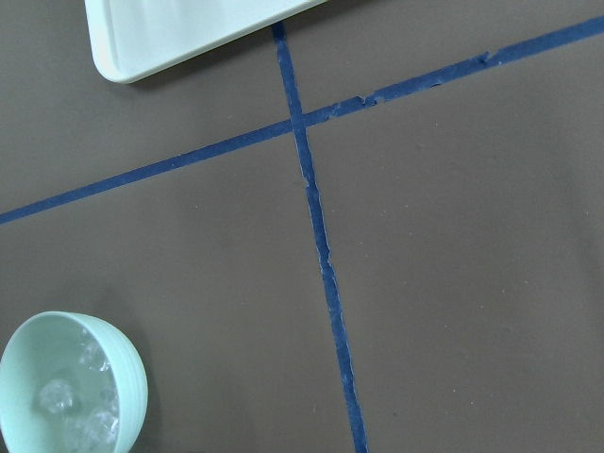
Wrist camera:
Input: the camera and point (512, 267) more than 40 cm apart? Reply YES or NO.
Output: NO.
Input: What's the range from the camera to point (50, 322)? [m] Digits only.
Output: 0.345
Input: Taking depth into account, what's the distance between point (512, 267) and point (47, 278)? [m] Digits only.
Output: 0.399
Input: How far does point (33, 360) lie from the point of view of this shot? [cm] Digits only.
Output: 36.7
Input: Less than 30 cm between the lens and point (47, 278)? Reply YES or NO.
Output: NO.
